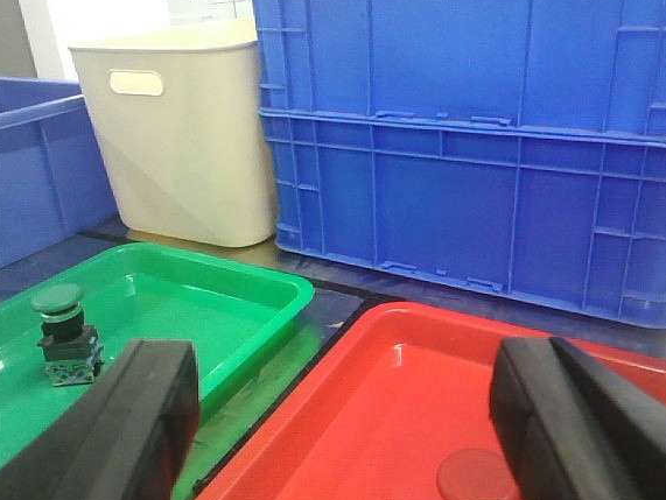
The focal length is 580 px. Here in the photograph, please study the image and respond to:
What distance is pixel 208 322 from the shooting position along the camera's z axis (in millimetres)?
544

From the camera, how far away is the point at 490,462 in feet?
0.91

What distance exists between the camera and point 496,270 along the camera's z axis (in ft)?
1.77

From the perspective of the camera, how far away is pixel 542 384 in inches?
3.78

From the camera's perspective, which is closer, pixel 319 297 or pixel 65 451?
pixel 65 451

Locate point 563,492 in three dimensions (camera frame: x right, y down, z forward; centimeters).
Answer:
(3.1, 3.2, 7.8)

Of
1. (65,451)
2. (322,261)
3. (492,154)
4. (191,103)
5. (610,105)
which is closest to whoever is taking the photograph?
(65,451)

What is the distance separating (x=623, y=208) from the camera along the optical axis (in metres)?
0.46

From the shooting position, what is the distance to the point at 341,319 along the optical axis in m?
0.54

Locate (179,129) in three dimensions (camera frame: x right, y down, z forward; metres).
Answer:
(-0.165, -0.130, 0.621)

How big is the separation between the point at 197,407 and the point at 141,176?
0.62 m

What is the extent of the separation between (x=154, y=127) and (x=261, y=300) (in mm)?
236

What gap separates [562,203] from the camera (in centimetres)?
48.0

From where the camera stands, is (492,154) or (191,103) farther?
(191,103)

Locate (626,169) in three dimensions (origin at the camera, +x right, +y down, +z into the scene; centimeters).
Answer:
(22.7, -6.2, 44.2)

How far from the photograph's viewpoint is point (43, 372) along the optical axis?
49.6 centimetres

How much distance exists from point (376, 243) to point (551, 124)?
21.0cm

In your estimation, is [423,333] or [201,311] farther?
[201,311]

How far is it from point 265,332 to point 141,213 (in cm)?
33.0

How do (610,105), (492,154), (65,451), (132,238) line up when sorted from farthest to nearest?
(132,238), (492,154), (610,105), (65,451)

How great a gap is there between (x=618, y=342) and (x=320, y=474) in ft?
0.89

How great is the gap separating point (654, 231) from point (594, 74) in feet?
0.44

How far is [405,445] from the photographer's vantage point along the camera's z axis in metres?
0.39
